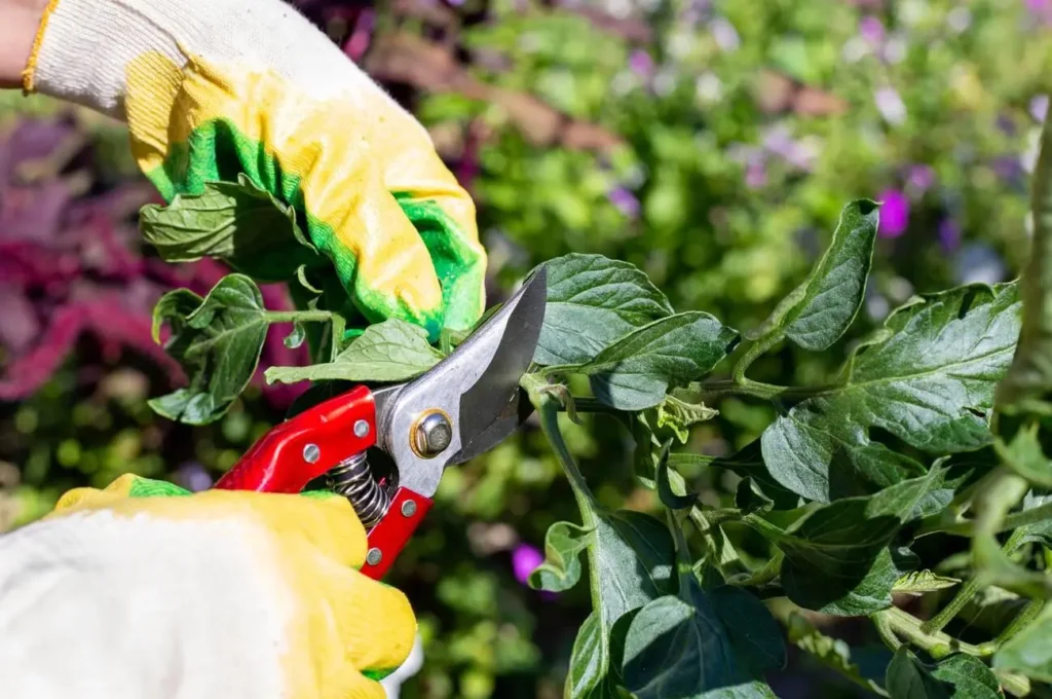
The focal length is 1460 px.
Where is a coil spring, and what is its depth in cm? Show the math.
Location: (360, 488)
Opposite edges: (341, 464), (381, 518)
Apparent size = sqrt((381 - 341)^2 + (518 - 464)^2) = 67 px
Actual size: about 2.4 cm
Distance = focal length * actual size / apparent size = 1460 * 2.4 / 67 = 52.3 cm
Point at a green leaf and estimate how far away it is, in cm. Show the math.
Location: (902, 395)
Opposite edges: (784, 485), (1017, 304)
Apparent size = sqrt((1017 - 784)^2 + (485 - 304)^2) = 295 px
Actual size: about 9.6 cm
Distance = focal length * actual size / apparent size = 1460 * 9.6 / 295 = 47.5 cm
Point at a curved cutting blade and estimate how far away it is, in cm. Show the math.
Location: (468, 390)
Opposite edges: (399, 482), (546, 271)
Apparent size = sqrt((546 - 399)^2 + (482 - 271)^2) = 257 px
Actual size: about 9.4 cm
Distance = focal length * actual size / apparent size = 1460 * 9.4 / 257 = 53.4 cm
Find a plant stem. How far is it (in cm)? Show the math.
Location: (557, 438)
Opposite edges: (529, 374), (590, 523)
Apparent size = sqrt((590 - 529)^2 + (523 - 374)^2) = 161 px
Actual size: about 5.5 cm
Distance = focal length * actual size / apparent size = 1460 * 5.5 / 161 = 49.9 cm
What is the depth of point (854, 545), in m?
0.432
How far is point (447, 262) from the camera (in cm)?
65.9
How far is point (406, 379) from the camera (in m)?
0.533
